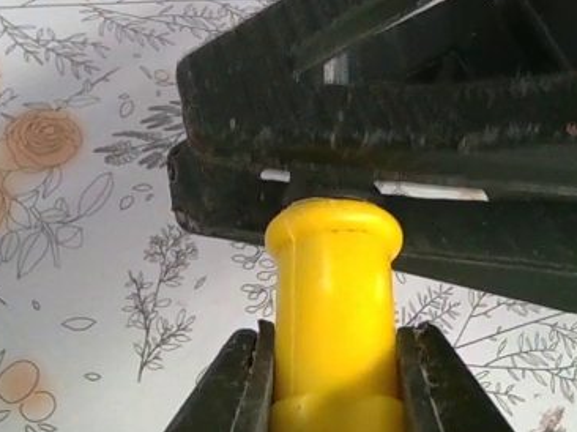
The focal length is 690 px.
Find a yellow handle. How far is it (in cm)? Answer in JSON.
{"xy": [335, 238], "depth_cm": 9.2}
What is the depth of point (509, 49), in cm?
14.1
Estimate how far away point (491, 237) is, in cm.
11.7
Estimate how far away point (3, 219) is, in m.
0.232
